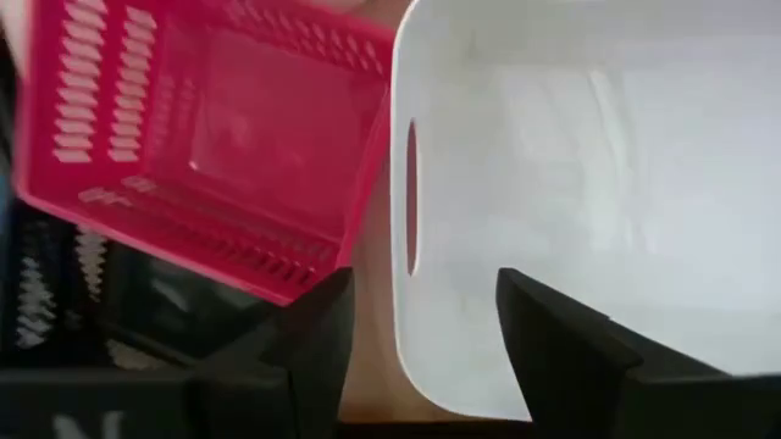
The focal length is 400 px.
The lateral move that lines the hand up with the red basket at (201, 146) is 11.7 cm left.
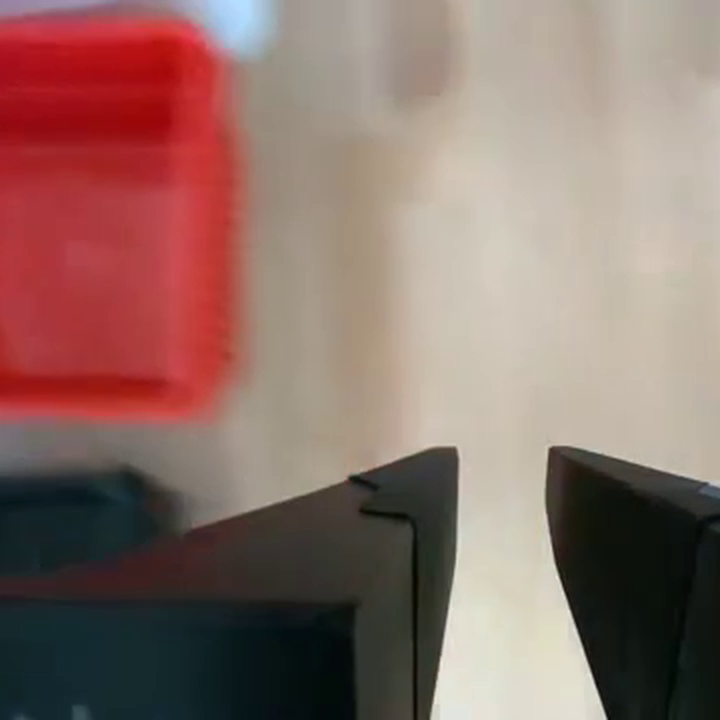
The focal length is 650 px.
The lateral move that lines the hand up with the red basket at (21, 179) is 27.9 cm left.
